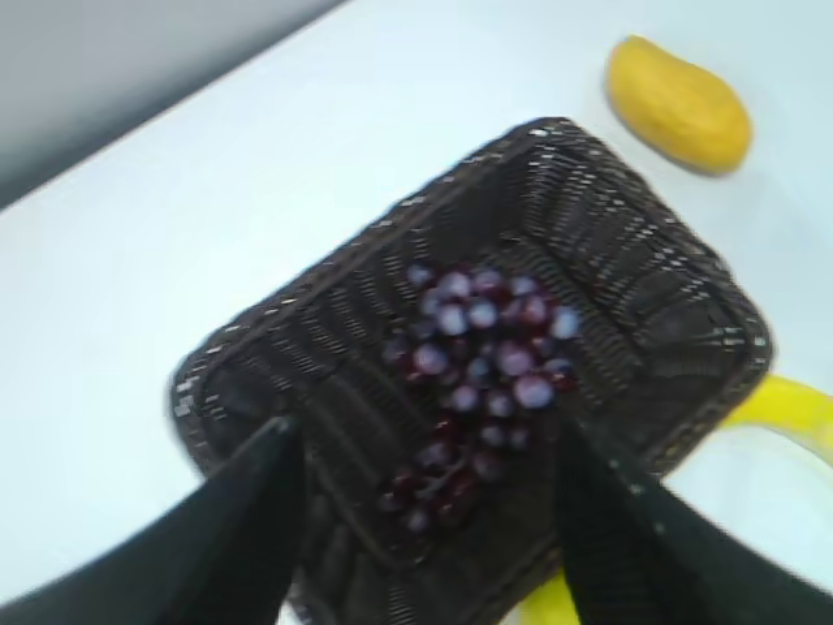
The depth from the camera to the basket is forty-three centimetres.
